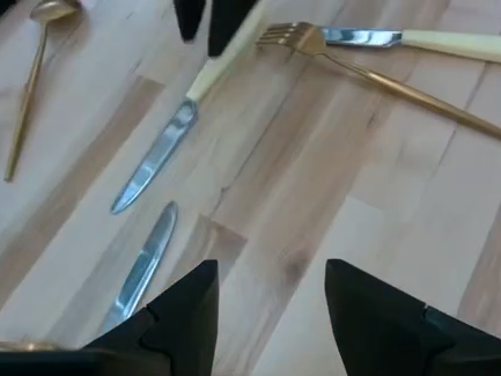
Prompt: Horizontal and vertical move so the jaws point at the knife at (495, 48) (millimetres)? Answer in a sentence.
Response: Go 176 mm right and 75 mm up.

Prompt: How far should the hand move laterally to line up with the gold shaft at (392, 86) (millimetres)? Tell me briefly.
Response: Just about 105 mm right.

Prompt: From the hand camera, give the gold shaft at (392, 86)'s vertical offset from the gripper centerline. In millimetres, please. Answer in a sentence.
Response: Moving 48 mm up aligns it.

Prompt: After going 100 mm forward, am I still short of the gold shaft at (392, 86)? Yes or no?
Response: Yes.

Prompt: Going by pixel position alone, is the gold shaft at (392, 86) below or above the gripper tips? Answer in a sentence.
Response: The gold shaft at (392, 86) appears above the gripper tips in the image.

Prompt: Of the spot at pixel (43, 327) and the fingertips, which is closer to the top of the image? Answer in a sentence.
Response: The fingertips are nearer the top of the image than the spot at pixel (43, 327).

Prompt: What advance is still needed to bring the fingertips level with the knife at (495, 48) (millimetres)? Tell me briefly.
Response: Roughly 197 mm.

